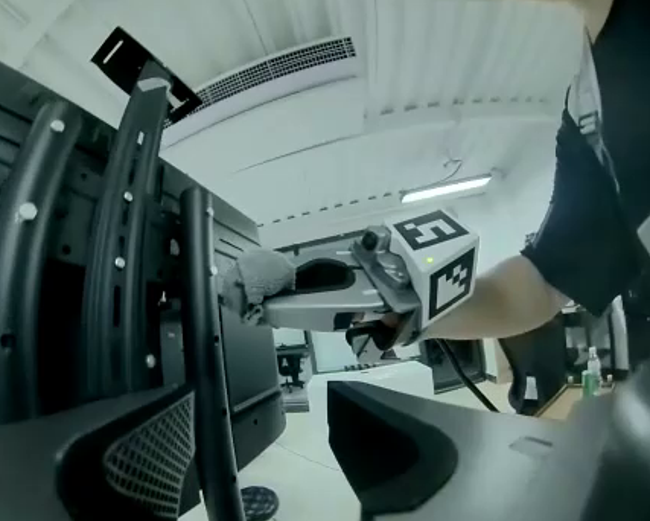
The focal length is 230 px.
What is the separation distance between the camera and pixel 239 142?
1543mm

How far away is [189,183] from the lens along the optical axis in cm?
50.1

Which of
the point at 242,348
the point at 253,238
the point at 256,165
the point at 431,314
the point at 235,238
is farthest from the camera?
the point at 256,165

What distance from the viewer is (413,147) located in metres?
2.542

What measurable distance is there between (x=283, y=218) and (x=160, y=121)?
3.362m

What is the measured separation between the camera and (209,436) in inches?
8.06

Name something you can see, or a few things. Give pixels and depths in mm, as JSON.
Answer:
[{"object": "TV stand posts", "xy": [204, 453], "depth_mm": 196}]

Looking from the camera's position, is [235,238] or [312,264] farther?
[235,238]

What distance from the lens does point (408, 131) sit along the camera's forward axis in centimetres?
201.8

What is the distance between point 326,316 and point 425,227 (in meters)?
0.119

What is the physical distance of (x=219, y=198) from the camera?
626 mm

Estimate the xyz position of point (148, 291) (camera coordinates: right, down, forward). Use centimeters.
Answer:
(-21.5, 3.8, 22.7)

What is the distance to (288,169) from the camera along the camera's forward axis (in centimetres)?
247.3

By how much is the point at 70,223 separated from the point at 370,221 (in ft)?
12.544

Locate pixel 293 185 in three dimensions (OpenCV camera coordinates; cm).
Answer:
(-36.9, -93.5, 277.6)

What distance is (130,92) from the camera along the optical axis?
340mm

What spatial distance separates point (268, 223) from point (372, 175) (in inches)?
67.26

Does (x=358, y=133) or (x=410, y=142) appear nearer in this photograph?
(x=358, y=133)
